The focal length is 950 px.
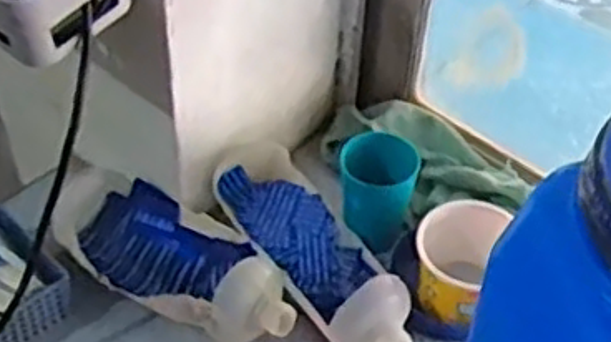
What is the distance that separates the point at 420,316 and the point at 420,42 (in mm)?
271

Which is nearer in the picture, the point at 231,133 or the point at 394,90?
the point at 231,133

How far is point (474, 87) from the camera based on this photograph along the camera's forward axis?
0.906 meters

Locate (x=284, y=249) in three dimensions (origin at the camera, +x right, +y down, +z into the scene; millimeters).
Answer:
(-19, 72, 870)

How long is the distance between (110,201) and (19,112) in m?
0.222

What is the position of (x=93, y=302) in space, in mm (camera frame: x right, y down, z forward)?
(-183, 115, 839)

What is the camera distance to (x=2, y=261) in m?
0.776

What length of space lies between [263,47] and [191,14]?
0.112 meters

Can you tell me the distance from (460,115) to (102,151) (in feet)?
1.142

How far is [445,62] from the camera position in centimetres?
91.5

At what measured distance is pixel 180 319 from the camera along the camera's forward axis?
79.0 centimetres

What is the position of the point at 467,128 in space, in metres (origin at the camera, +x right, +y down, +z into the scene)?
(0.161, -0.042, 0.933)

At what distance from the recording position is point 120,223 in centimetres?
88.3

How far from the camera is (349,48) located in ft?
3.102

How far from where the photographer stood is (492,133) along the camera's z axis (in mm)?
923

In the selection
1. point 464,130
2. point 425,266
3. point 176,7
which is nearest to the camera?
point 176,7

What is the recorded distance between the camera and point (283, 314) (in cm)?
76.9

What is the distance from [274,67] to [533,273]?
0.487 meters

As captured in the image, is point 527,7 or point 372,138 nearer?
point 527,7

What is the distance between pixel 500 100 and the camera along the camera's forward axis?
889 millimetres

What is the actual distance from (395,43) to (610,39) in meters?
0.238

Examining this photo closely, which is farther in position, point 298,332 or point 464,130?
point 464,130

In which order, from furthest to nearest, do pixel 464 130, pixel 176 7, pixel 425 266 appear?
pixel 464 130 → pixel 425 266 → pixel 176 7
